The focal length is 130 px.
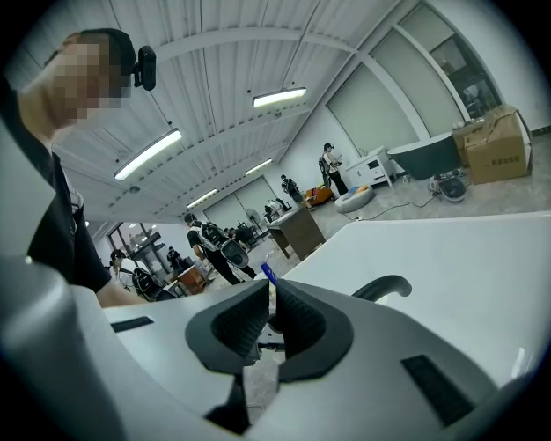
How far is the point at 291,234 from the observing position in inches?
66.61

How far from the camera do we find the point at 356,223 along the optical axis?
869 mm

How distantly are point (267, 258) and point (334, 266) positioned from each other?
87.51 inches

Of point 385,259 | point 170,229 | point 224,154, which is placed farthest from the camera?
point 170,229

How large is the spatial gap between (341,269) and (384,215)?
148.8cm

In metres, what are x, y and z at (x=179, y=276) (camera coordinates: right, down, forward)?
(-2.700, 1.609, 3.174)

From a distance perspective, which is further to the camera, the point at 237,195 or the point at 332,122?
the point at 237,195

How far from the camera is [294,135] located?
4.193m

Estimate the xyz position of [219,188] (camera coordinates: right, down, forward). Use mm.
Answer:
(-2038, -1150, 4588)

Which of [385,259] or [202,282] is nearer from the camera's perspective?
[385,259]

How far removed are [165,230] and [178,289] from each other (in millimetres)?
2971

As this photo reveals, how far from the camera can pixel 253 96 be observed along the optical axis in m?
1.890

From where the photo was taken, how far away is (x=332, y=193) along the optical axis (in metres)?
4.351

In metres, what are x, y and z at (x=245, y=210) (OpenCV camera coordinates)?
(-1.132, -0.360, 4.897)

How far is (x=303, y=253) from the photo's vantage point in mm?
1737

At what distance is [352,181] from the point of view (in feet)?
10.263

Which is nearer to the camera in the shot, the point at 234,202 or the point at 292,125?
the point at 292,125

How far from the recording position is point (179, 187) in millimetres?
3304

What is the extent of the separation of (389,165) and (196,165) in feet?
15.032

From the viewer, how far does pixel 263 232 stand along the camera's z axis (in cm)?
522.5

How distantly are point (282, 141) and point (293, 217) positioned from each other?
4.173 metres

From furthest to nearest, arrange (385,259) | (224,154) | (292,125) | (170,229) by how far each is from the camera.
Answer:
(170,229)
(292,125)
(224,154)
(385,259)

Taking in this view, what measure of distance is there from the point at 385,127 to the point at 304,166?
3268 mm
